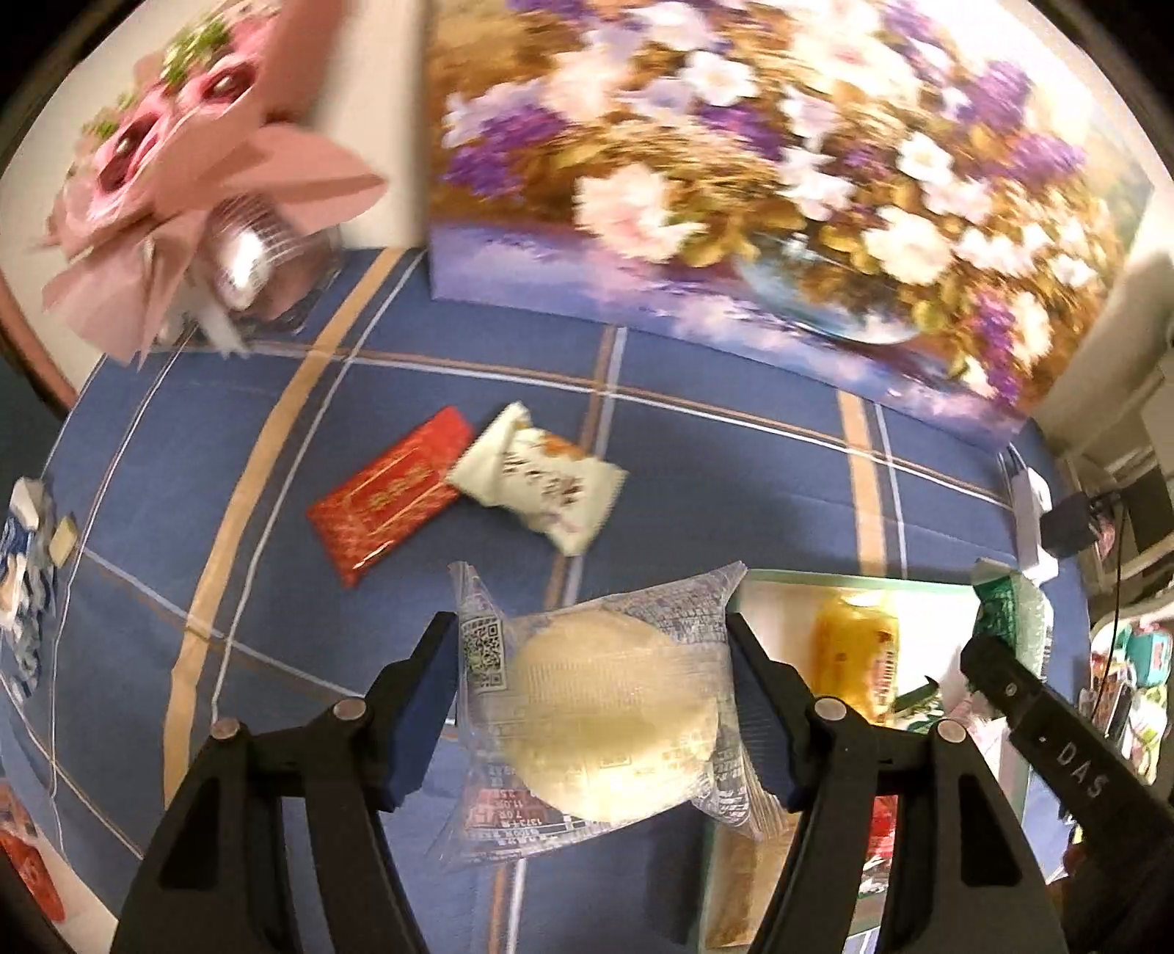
With the camera held level facing south, which way from centre lies the box at (822, 582), east or west?
[A] east
[B] west
B
If this photo were rotated 90 degrees counterclockwise, would the box at (822, 582) end up nearer the bottom or top?
[A] bottom
[B] top
B
